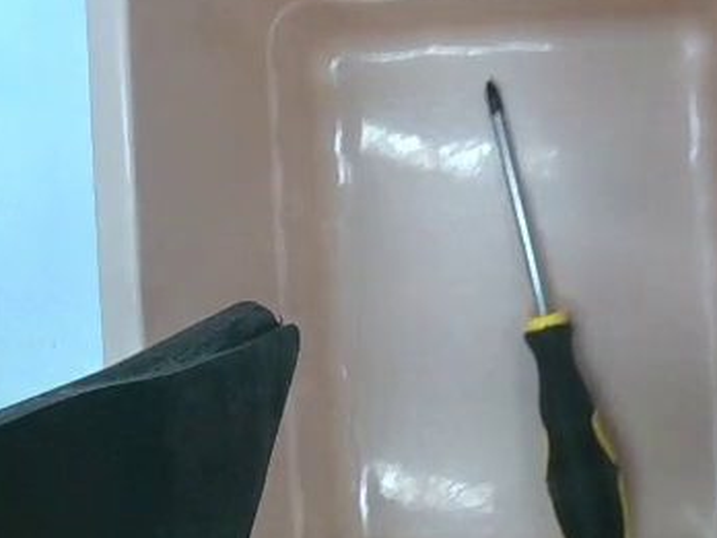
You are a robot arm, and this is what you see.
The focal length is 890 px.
Query: Which is the closer of the two, the screwdriver at (555, 341) or the spot at pixel (9, 89)?
Result: The screwdriver at (555, 341) is closer.
